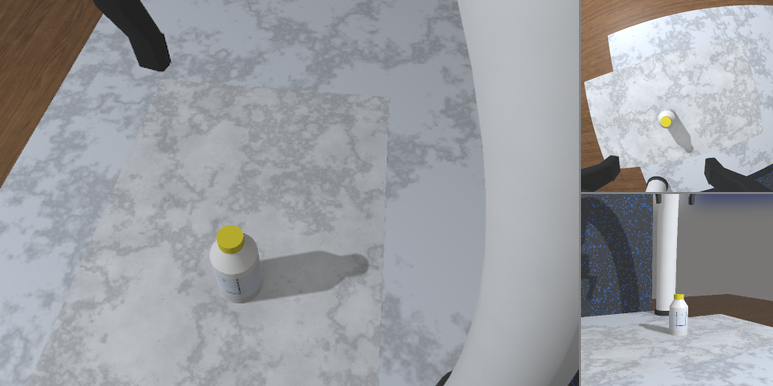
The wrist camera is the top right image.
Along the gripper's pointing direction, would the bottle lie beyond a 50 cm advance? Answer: no
